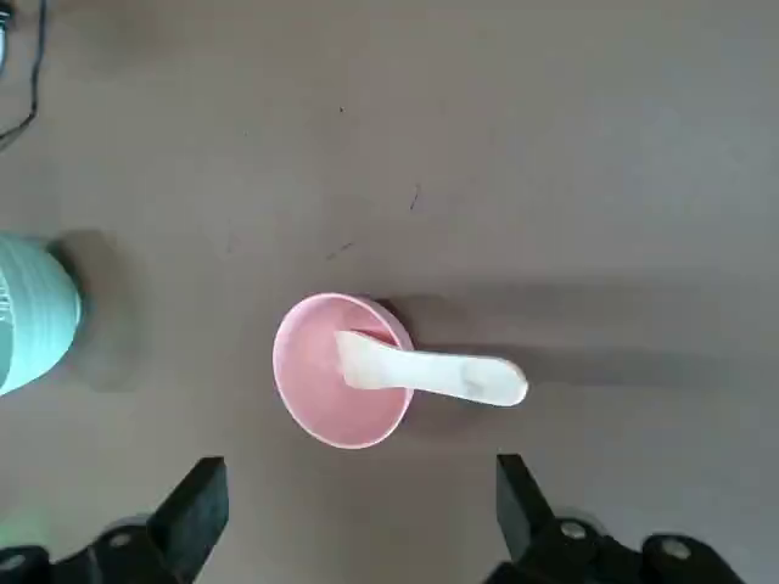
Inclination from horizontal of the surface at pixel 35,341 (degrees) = 74°
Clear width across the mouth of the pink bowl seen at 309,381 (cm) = 10.9cm
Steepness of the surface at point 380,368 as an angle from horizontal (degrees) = 33°
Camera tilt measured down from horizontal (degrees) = 62°
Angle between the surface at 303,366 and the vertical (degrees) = 26°
